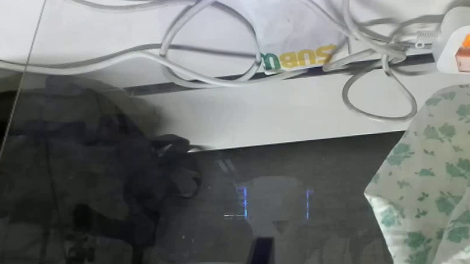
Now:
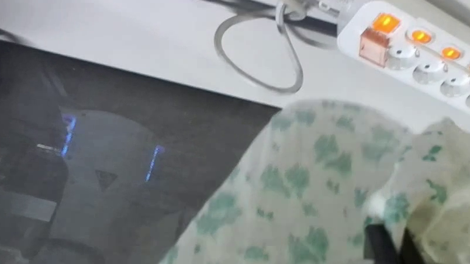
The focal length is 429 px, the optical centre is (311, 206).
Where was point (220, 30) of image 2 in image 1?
[345, 90]
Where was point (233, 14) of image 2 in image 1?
[350, 76]
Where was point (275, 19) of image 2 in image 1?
[382, 68]
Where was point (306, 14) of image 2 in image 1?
[405, 56]
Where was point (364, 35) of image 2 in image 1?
[458, 55]
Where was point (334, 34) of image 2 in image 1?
[432, 61]
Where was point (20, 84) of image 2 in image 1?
[211, 177]
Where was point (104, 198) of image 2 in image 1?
[288, 241]
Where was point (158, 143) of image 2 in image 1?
[308, 187]
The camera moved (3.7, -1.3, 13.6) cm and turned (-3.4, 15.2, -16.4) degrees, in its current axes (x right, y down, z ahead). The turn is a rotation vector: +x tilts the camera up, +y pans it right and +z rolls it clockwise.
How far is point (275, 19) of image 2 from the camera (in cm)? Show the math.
In image 1: (382, 68)
Lens distortion: small
Without the rotation = (382, 68) rotated by (3.4, -15.2, 16.4) degrees = (309, 52)
Parallax in x = 309 - 275 = 34 px
Pixels from centre = 309 - 311 = -2 px
Depth = (focal length · move right - pixels from centre · move ahead) / parallax = (429 · 3.7 - (-2) · 13.6) / 34 = (1587.3 - (-27.2)) / 34 = 1614.5 / 34 = 47.5 cm
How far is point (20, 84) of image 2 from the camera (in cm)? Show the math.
In image 1: (211, 177)
Lens distortion: small
Without the rotation = (211, 177) rotated by (3.4, -15.2, 16.4) degrees = (98, 100)
Parallax in x = 98 - 20 = 78 px
Pixels from centre = 98 - 311 = -213 px
Depth = (focal length · move right - pixels from centre · move ahead) / parallax = (429 · 3.7 - (-213) · 13.6) / 78 = (1587.3 - (-2896.8)) / 78 = 4484.1 / 78 = 57.5 cm
